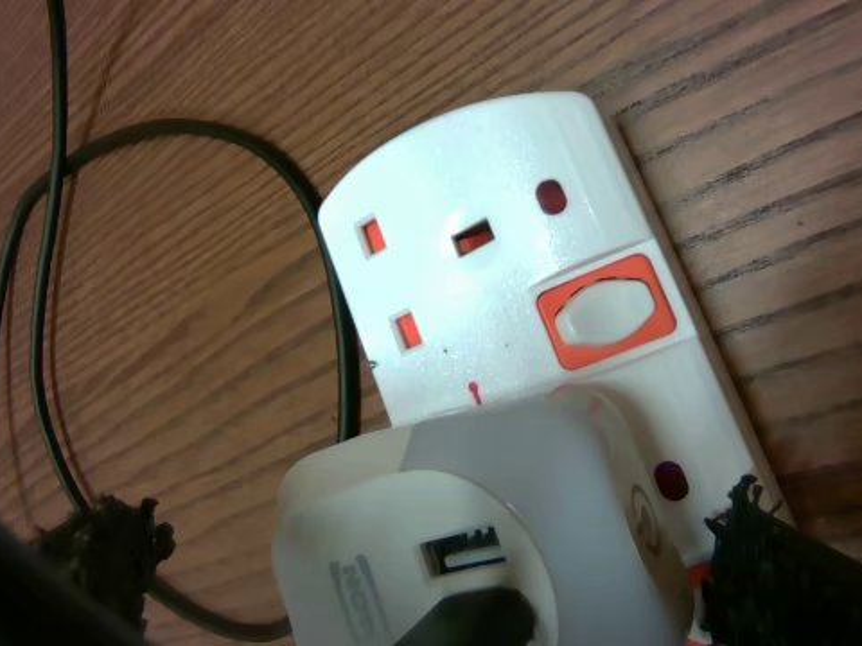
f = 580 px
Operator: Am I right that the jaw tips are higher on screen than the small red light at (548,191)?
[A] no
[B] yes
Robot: [A]
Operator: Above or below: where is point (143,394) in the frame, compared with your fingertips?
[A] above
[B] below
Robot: [A]
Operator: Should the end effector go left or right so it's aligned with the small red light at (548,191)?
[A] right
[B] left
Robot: [A]
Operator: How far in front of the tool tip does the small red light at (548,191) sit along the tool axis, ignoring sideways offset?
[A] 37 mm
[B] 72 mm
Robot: [A]
